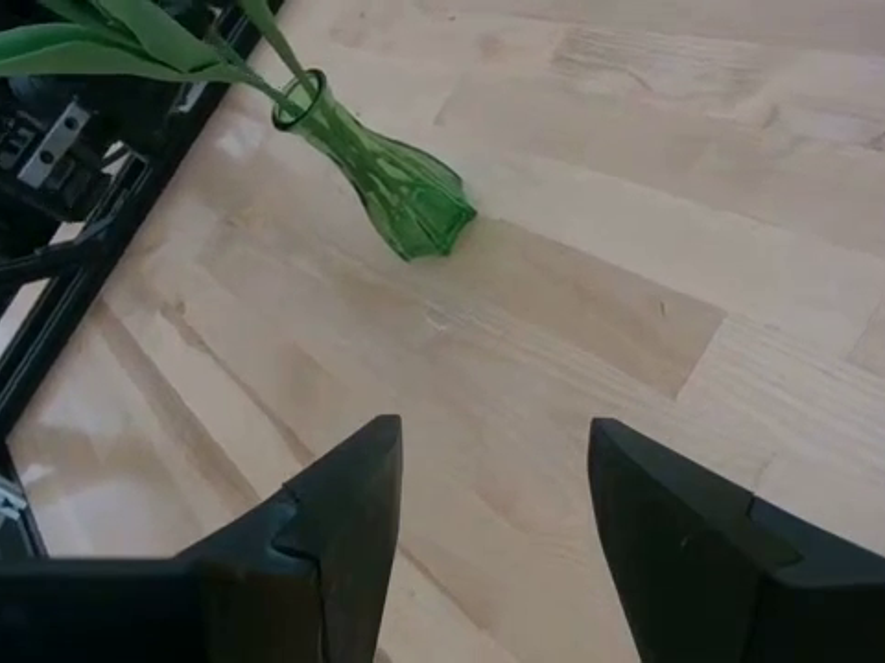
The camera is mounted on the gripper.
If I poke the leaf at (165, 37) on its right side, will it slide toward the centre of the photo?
no
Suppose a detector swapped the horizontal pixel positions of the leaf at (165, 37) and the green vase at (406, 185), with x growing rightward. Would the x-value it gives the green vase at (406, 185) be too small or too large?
too small
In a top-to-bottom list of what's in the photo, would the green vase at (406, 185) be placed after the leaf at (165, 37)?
yes
